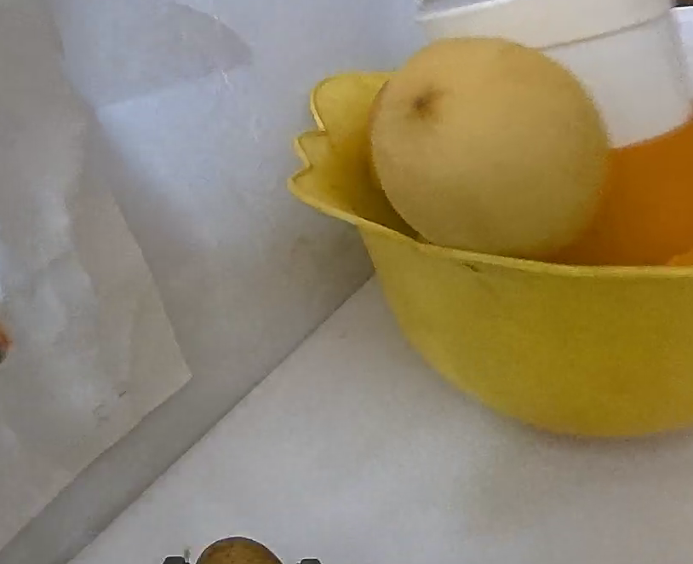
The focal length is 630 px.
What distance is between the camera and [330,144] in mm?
231

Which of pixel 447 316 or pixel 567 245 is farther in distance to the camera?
pixel 447 316

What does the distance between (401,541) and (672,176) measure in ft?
0.459

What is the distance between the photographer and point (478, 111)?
12.2 centimetres

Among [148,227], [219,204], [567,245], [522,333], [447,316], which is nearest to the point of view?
[567,245]

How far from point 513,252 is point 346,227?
6.24 inches

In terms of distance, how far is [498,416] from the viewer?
0.226 meters

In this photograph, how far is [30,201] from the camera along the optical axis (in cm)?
17.2

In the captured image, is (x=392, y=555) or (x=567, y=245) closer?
(x=567, y=245)

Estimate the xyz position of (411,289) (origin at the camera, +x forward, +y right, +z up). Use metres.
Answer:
(0.192, 0.020, -0.002)

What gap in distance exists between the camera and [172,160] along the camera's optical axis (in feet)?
0.714

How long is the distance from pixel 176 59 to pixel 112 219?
62mm

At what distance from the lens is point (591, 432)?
0.195m

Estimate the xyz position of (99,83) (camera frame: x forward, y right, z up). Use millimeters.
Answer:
(190, -76, 68)

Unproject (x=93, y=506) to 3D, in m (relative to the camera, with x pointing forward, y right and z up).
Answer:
(0.208, -0.092, -0.080)

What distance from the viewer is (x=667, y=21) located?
0.157m

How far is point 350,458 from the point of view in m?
0.223

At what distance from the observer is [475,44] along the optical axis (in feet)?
0.424

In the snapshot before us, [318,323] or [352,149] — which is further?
[318,323]

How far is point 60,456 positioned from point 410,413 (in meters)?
0.128

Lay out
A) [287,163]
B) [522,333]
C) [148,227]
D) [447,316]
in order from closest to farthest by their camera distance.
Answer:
[522,333] < [447,316] < [148,227] < [287,163]

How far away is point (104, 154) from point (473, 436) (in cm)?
15.8

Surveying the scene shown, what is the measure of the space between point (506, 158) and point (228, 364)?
0.162 meters
